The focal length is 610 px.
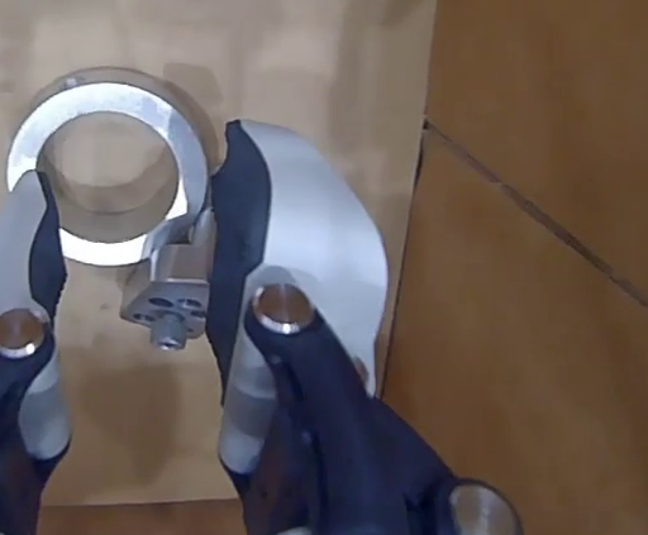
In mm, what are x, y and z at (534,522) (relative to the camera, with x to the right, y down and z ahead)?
(42, 52, 145)

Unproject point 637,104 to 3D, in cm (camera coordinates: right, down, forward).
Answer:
(4.7, -2.5, 10.1)

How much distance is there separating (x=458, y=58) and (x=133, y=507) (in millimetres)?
192

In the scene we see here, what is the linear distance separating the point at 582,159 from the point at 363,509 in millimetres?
74

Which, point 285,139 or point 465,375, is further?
point 465,375

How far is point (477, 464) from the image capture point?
0.166m

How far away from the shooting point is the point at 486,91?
139 millimetres

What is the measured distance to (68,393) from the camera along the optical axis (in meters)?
0.192

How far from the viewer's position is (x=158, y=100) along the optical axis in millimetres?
136

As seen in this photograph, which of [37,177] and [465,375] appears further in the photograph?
[465,375]

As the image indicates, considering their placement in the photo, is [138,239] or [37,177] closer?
[37,177]

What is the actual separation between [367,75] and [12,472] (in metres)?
0.124

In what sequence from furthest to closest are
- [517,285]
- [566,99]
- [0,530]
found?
[517,285] → [566,99] → [0,530]

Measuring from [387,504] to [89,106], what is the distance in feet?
0.346

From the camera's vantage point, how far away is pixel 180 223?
0.507 feet

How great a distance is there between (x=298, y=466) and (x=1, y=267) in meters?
0.057

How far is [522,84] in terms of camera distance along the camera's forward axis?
12.7cm

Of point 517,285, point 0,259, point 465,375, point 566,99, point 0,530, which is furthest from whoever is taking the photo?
point 465,375

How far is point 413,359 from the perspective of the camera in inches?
7.68

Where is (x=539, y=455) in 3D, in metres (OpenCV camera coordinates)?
(0.042, 0.037, 0.140)

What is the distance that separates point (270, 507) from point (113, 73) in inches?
4.02

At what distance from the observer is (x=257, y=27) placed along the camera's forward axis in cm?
14.3

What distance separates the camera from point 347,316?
0.346 ft
